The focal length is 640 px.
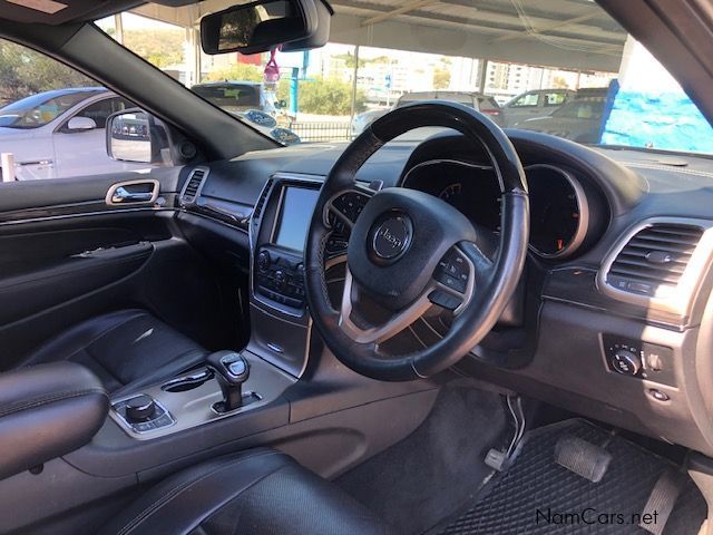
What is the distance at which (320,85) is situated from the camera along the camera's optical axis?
15.5ft

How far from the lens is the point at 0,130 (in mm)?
3359

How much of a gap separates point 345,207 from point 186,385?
30.7 inches

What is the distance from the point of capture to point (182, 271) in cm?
303

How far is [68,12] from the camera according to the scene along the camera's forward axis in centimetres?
218

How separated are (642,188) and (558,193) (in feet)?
0.66

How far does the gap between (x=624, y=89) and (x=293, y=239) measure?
4.23 feet

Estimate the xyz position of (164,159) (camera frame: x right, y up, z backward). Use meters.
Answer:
(-0.94, 0.52, -3.11)

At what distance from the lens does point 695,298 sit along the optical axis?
1321 mm

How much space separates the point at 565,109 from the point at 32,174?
2.41 m

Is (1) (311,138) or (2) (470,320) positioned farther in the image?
(1) (311,138)

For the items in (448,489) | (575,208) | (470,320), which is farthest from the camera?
(448,489)

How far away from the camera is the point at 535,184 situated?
1.60m

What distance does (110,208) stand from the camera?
286cm

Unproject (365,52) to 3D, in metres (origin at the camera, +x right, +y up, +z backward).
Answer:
(0.08, 1.92, -5.69)

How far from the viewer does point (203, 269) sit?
308cm

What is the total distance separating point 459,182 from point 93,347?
63.8 inches

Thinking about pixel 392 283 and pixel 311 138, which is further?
pixel 311 138

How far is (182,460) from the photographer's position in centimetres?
169

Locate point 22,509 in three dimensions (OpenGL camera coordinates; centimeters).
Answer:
(-75, -55, -144)

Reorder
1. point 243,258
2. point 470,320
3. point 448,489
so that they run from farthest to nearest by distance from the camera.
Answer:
point 243,258 > point 448,489 > point 470,320

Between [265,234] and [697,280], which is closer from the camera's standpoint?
[697,280]

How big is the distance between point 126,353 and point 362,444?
3.12 feet
